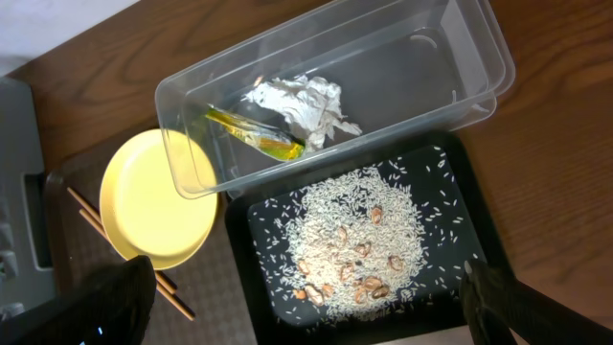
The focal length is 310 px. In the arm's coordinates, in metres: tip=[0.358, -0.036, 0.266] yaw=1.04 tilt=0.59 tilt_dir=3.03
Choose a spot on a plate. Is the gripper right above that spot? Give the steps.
Plate: at (158, 223)
Going straight down, the gripper lands at: (367, 227)
Offset right in the image: about -0.282 m
Offset up in the image: about -0.003 m
Image right, in the arm's axes = (cos(yaw), sin(yaw)) = (cos(1.04), sin(1.04)) = (0.506, 0.862)
Image up, in the arm's axes = (-sin(yaw), cos(yaw)) = (-0.862, 0.506)
Move = offset right * image right + offset up * image up = -0.282 * (0.506, 0.862) + (-0.003) * (-0.862, 0.506) = (-0.140, -0.245) m
Goal = tip + move = (0.358, -0.036) + (-0.140, -0.245) = (0.218, -0.281) m
Distance to move = sqrt((-0.140)^2 + (-0.245)^2) = 0.282 m
Lined up (within 0.02 m)? 0.282 >= 0.02, so no
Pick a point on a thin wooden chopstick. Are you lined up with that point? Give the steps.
Thin wooden chopstick: at (179, 307)
Going straight down, the gripper lands at: (367, 227)
Offset right in the image: about -0.244 m
Offset up in the image: about -0.112 m
Image right, in the arm's axes = (cos(yaw), sin(yaw)) = (cos(1.04), sin(1.04)) = (0.506, 0.862)
Image up, in the arm's axes = (-sin(yaw), cos(yaw)) = (-0.862, 0.506)
Move = offset right * image right + offset up * image up = -0.244 * (0.506, 0.862) + (-0.112) * (-0.862, 0.506) = (-0.027, -0.267) m
Goal = tip + move = (0.358, -0.036) + (-0.027, -0.267) = (0.331, -0.303) m
Distance to move = sqrt((-0.027)^2 + (-0.267)^2) = 0.268 m
Lined up (within 0.02 m)? 0.268 >= 0.02, so no
